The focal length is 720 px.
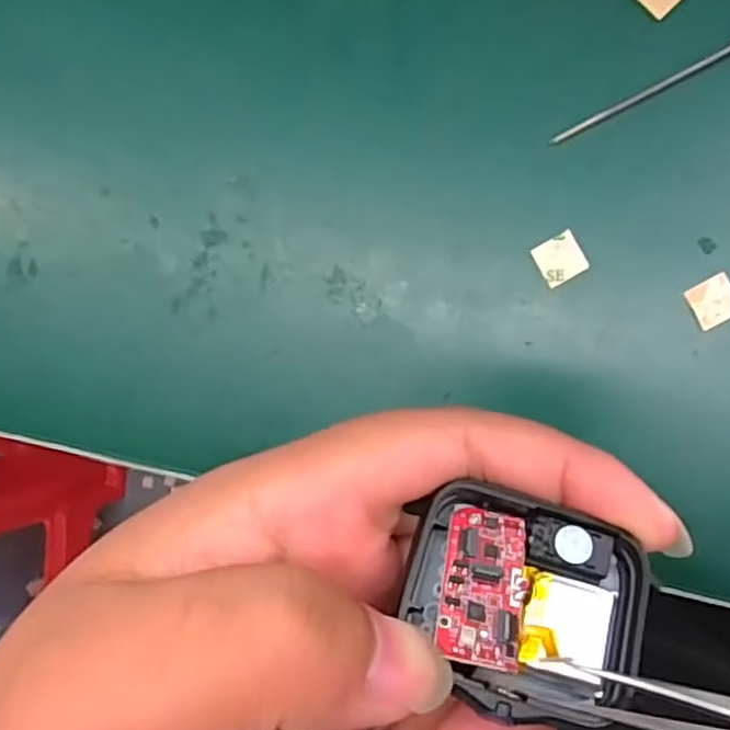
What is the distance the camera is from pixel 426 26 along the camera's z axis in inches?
10.39

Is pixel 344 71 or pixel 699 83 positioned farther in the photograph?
pixel 344 71

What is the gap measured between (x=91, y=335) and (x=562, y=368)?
17.7cm

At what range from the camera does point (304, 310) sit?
0.269 metres

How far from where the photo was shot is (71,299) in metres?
0.286

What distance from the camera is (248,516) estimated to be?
0.123 metres

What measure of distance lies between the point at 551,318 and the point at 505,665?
6.25 inches

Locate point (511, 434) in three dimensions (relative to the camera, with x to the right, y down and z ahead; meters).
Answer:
(0.027, 0.013, 0.133)

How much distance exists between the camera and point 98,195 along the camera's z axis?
28.3 cm

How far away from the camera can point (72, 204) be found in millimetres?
285

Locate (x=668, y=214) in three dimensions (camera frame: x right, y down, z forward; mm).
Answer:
(104, -52, 246)

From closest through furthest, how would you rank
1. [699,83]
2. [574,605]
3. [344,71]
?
1. [574,605]
2. [699,83]
3. [344,71]

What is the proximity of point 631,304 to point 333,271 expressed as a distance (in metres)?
0.106

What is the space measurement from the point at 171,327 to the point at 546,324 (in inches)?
5.43

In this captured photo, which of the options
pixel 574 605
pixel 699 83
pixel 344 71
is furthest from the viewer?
pixel 344 71

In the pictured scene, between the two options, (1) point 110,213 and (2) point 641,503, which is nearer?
(2) point 641,503

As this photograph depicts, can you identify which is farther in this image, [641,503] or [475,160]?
[475,160]

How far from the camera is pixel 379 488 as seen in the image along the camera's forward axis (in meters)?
0.127

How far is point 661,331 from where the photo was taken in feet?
0.808

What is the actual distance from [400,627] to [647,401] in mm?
166

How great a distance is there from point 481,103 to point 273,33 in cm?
8.0

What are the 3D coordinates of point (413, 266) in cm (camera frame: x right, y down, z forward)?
(1.8, -3.5, 26.4)

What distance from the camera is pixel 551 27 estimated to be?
0.834 ft
